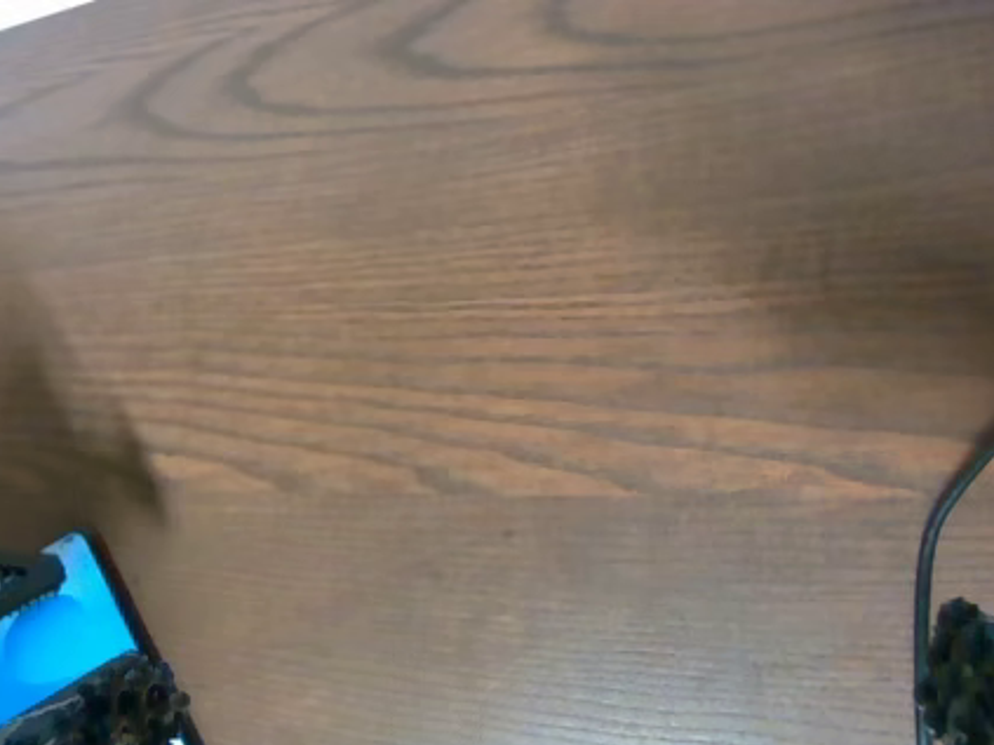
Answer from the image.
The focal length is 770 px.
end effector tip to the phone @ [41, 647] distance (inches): 15.5
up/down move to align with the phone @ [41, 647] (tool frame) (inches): 7.8 down
